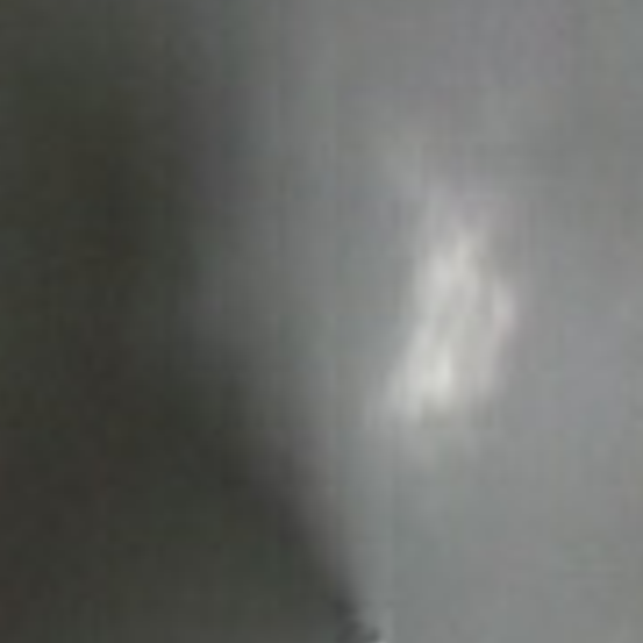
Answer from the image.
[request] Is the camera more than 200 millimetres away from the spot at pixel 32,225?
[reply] no
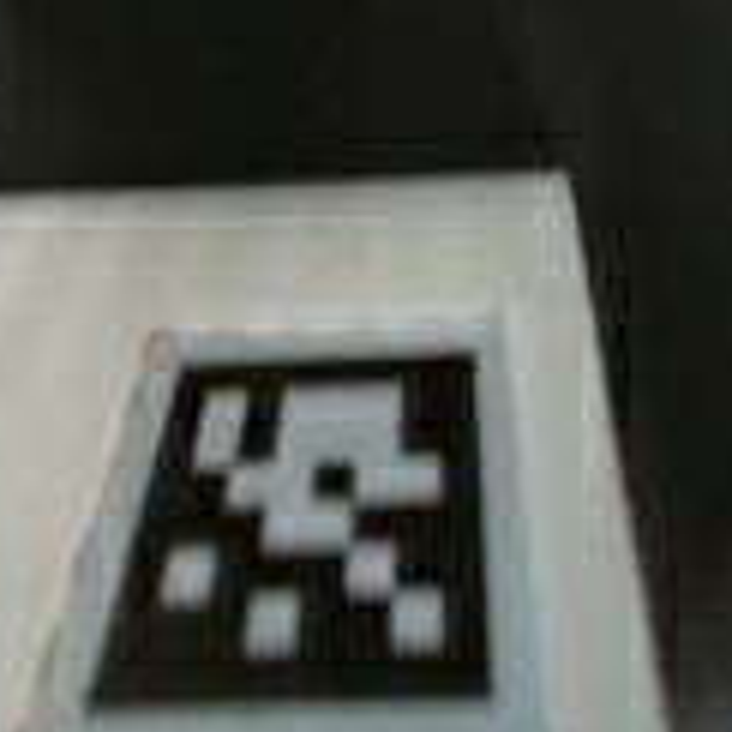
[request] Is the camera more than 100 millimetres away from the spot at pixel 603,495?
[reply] no
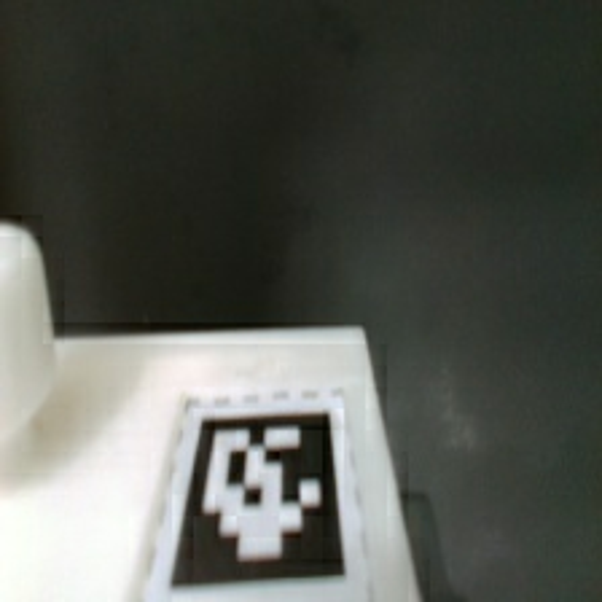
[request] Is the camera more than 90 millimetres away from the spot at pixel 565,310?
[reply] yes
